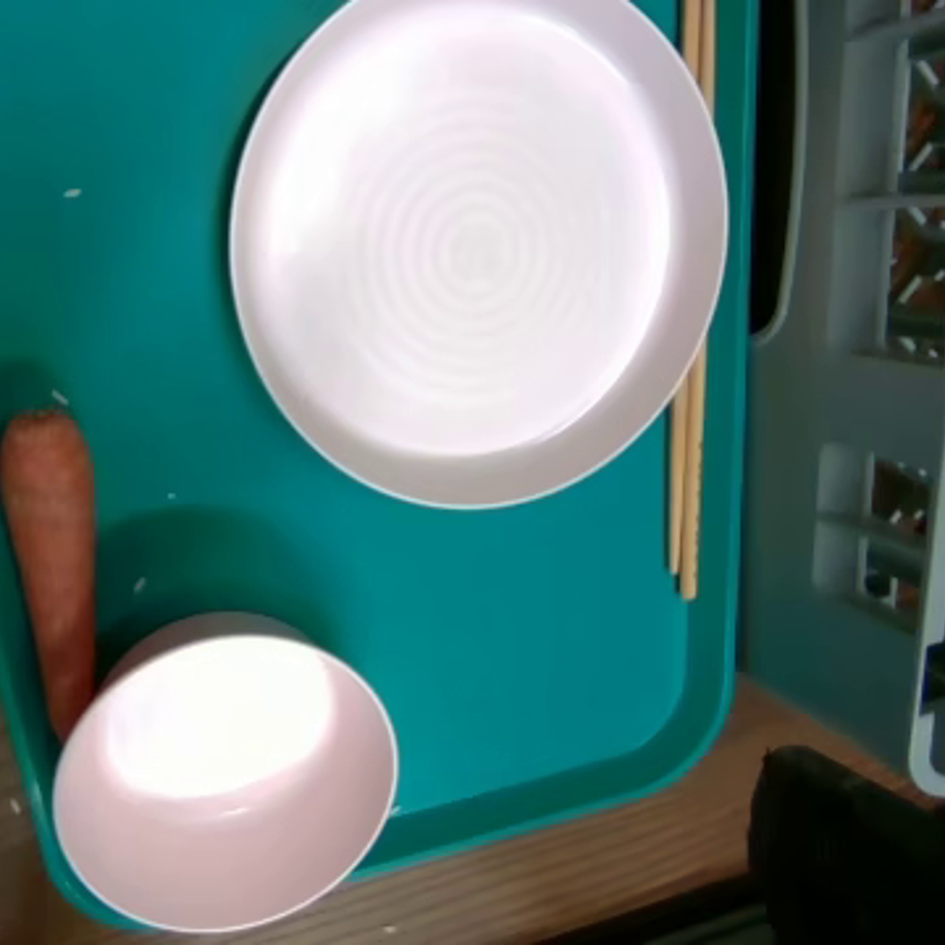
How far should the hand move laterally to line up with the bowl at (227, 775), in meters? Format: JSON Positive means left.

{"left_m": 0.047}

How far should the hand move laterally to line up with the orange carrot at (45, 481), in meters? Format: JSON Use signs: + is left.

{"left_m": 0.096}

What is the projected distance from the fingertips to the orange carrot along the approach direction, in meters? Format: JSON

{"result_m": 0.172}

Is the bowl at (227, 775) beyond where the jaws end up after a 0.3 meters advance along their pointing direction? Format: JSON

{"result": false}

